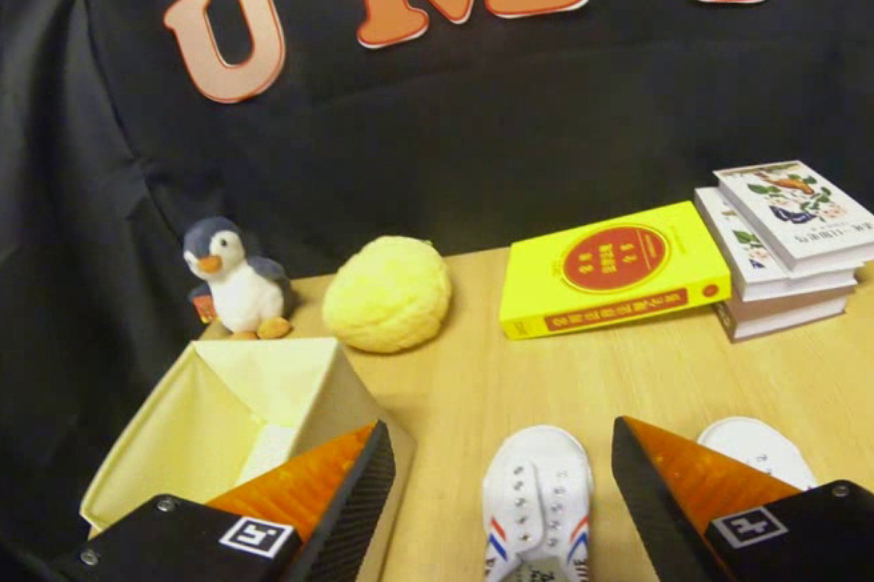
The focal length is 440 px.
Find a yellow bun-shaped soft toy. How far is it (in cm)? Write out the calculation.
Position in the image: (391, 291)
Edge pixels: (332, 280), (446, 308)
Size in pixels = √((446 − 332)² + (308 − 280)²) = 117 px
Actual size ≈ 13.5 cm
Distance = focal length × actual size ÷ size in pixels = 440 × 13.5 ÷ 117 = 50.8 cm
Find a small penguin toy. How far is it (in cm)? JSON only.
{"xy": [243, 294], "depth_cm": 50.8}
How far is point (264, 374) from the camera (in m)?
0.352
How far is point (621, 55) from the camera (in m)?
0.546
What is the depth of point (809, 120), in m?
0.547
